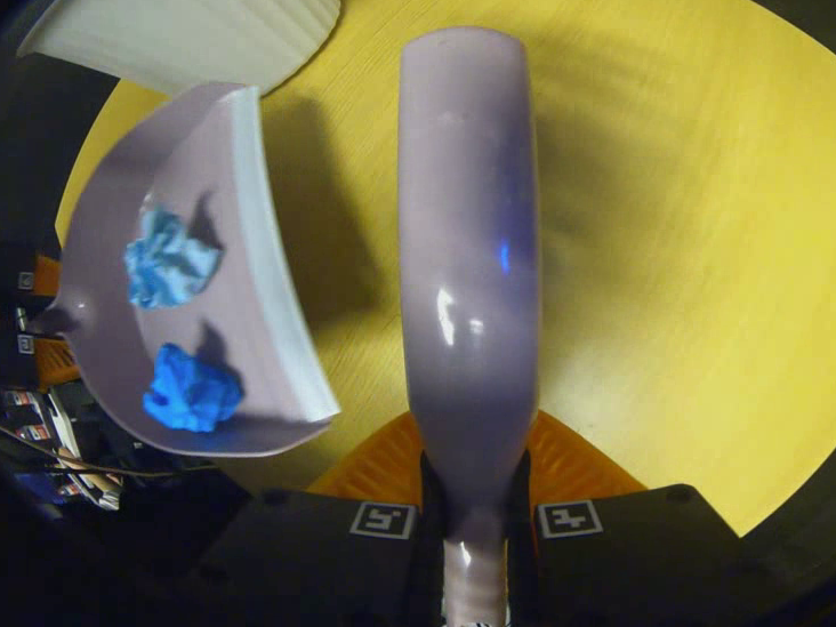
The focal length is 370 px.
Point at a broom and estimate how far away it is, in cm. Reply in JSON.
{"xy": [468, 257], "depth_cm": 8.7}
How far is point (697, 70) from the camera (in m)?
0.177
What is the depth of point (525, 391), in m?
0.093
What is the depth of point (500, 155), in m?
0.088
